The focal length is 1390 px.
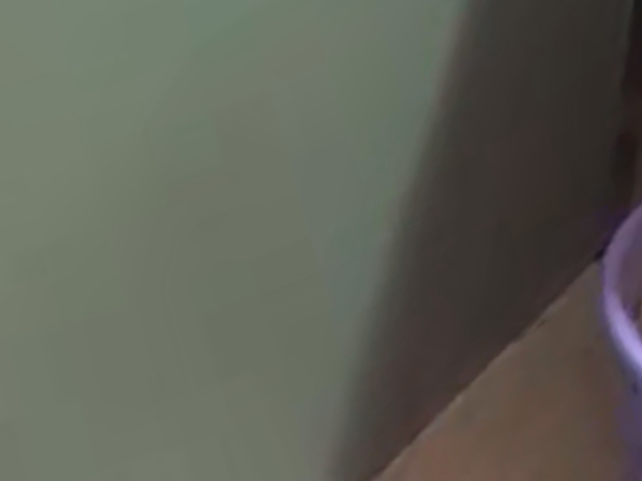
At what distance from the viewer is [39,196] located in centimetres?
89.8

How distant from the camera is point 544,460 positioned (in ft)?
4.330

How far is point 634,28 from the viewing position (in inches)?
49.06

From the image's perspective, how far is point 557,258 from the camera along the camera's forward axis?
137.8 centimetres

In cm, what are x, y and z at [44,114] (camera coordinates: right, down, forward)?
(-16.5, -7.5, 85.1)

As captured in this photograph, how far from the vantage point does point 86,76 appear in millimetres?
811

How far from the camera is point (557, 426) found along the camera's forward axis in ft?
4.422

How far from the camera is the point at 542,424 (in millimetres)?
1359

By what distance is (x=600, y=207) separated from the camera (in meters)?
1.338

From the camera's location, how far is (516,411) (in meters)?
1.379

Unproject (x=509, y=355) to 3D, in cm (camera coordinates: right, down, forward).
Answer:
(19.5, 11.9, 142.2)
